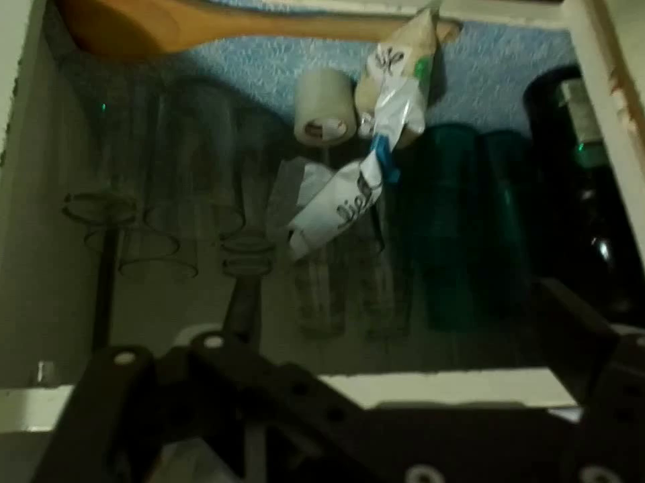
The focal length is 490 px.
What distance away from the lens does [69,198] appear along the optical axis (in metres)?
0.39

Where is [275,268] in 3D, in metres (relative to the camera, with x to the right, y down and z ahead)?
(-0.055, 0.032, 0.577)

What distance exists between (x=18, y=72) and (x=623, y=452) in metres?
0.33

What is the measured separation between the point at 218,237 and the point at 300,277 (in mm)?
132

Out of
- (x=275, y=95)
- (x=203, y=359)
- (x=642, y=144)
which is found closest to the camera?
(x=203, y=359)

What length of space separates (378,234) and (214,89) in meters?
0.22

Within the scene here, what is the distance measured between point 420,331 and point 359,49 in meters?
0.33

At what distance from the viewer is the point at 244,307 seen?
0.437ft

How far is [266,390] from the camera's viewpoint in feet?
0.30

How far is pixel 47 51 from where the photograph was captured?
0.38 meters

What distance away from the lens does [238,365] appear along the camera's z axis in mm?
105

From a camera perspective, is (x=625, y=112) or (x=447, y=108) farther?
(x=447, y=108)

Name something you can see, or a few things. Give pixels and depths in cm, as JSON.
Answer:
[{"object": "clipped bag", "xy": [392, 82], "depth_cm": 40.3}, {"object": "wooden spoon", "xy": [254, 27], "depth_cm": 38.6}, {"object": "tape roll", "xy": [325, 107], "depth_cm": 43.8}]

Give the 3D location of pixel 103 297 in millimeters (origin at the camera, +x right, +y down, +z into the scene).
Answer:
(-245, 63, 538)

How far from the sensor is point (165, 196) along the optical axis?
43.9 cm

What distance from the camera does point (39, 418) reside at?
238 mm

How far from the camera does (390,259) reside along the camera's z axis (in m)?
0.58
